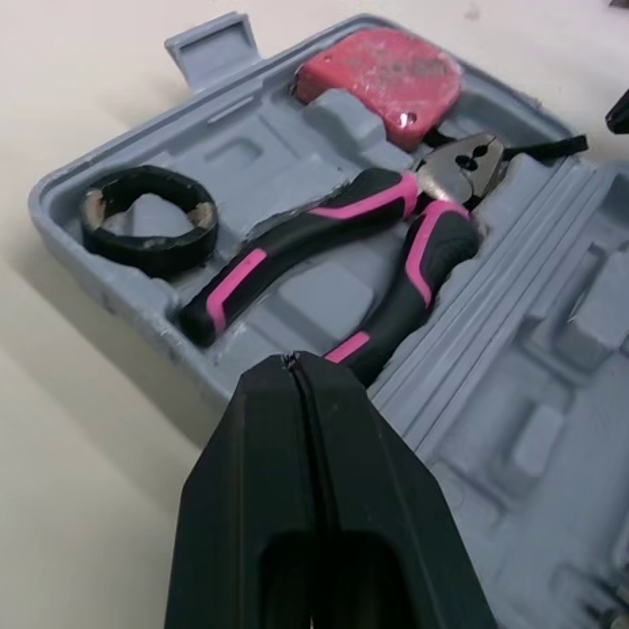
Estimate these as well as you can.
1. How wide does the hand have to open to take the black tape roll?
About 4.4 centimetres
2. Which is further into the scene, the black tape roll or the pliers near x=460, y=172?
The pliers
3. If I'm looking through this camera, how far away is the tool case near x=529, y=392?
About 15.7 centimetres
